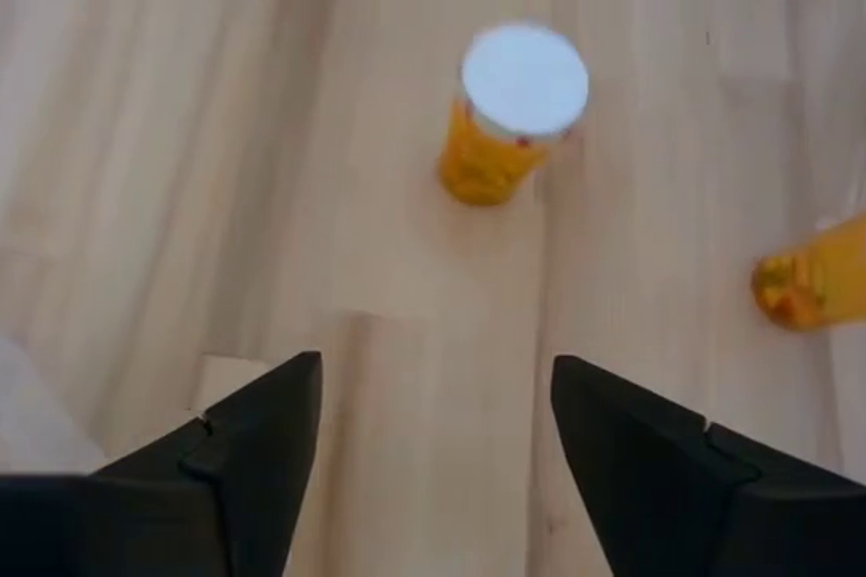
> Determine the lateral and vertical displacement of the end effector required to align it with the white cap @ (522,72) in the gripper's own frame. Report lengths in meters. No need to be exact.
right by 0.03 meters / up by 0.07 meters
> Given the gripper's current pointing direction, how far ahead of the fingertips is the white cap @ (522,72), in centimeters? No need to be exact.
10 centimeters
